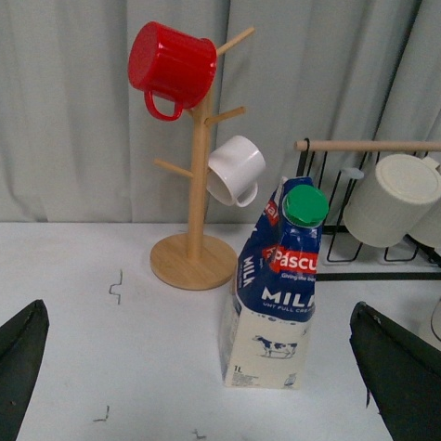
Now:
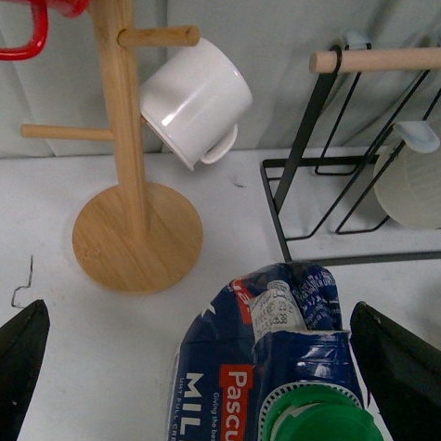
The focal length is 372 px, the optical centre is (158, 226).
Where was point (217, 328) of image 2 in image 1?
[259, 236]
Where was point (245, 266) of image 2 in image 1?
hidden
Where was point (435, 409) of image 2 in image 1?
on the gripper
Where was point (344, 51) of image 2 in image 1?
[311, 140]
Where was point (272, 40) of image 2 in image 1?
[274, 144]
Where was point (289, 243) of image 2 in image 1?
hidden
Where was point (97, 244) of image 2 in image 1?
[168, 261]
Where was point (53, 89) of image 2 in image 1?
[148, 167]
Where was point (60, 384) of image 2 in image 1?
[147, 332]
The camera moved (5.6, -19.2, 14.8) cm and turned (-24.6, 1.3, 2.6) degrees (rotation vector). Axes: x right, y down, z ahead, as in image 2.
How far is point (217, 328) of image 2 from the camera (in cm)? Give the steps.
Same point in image 1: (259, 236)
Lens distortion: small
Corrected for the turn = (259, 236) rotated by (24.6, -1.3, -2.6) degrees = (255, 63)
Parallax in y = 63 - 328 = -265 px
Pixels from centre = 63 - 226 = -163 px
Depth = (focal length * move down - pixels from centre * move ahead) / parallax = (372 * (-19.2) - (-163) * 14.8) / (-265) = (-7142.4 - (-2412.4)) / (-265) = -4730 / (-265) = 17.8 cm
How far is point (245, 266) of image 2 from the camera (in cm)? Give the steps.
Same point in image 1: hidden, so can't triangulate
Depth by eye ≈ 35.1 cm
